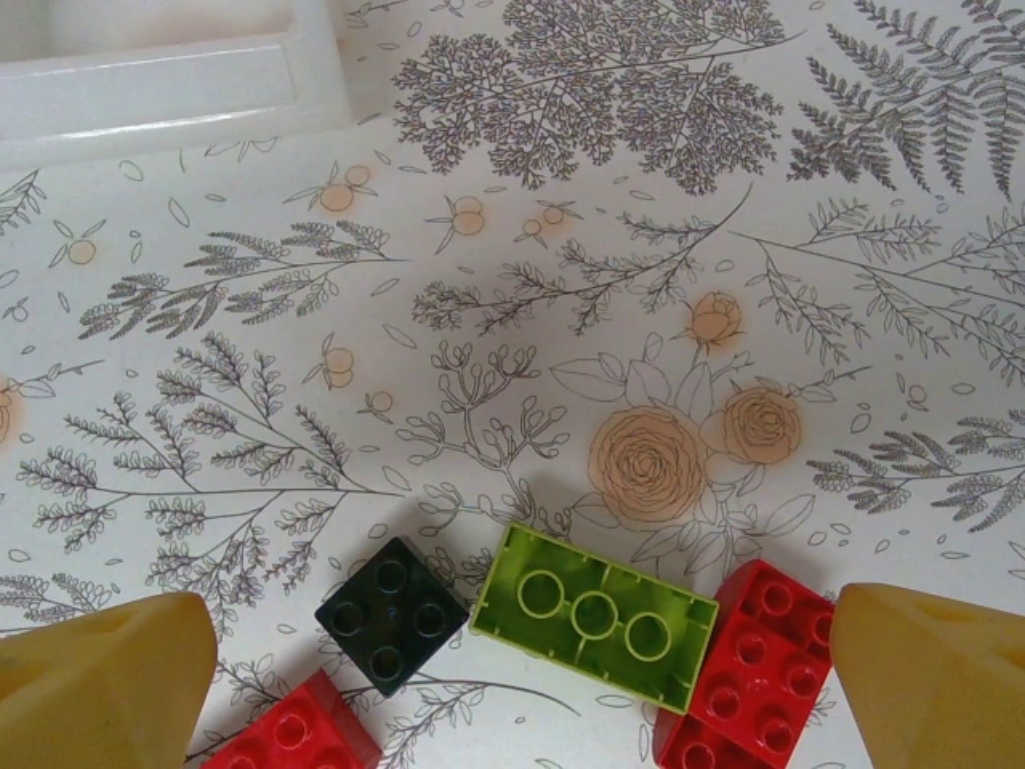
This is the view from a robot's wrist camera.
Operator: If the image were rotated 180 degrees, which side would the red plastic brick near <766, 664> be on, right or left?
Robot: left
Operator: To bring the red plastic brick near <766, 664> to the middle of the view, should the image content be dragged left or right?
Robot: left
Operator: Reading across the image the way English is read, which one comes earlier, the long lime brick near <556, 601> or the square black four-stud brick near <393, 616>?
Robot: the square black four-stud brick
